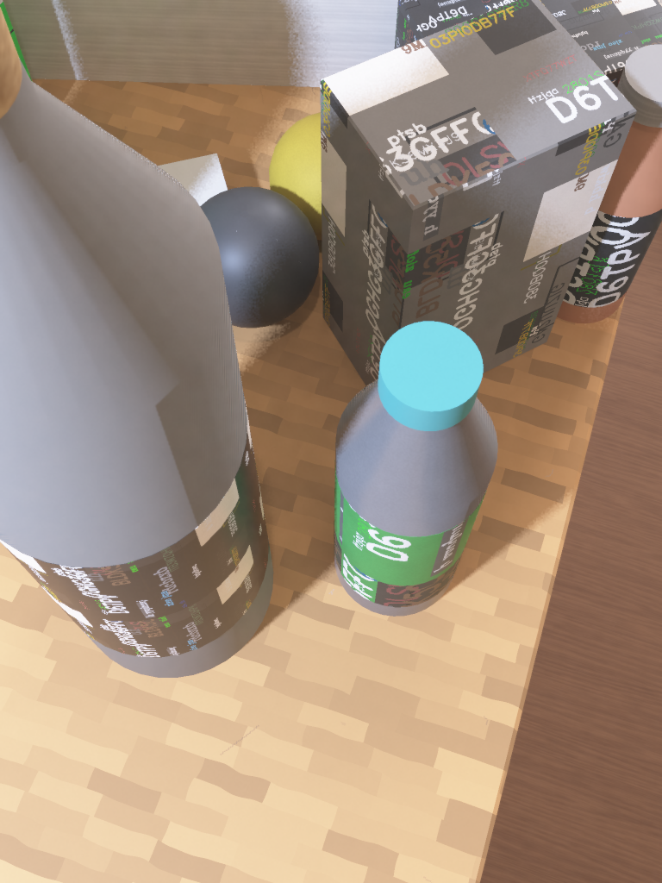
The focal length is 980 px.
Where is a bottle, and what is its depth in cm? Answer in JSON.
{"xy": [411, 470], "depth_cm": 30.7}
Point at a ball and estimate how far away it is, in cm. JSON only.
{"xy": [263, 253], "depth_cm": 44.1}
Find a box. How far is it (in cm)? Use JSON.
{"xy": [464, 183], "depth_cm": 33.2}
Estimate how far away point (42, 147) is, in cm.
18.1
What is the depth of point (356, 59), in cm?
54.3
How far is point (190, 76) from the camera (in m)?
0.559
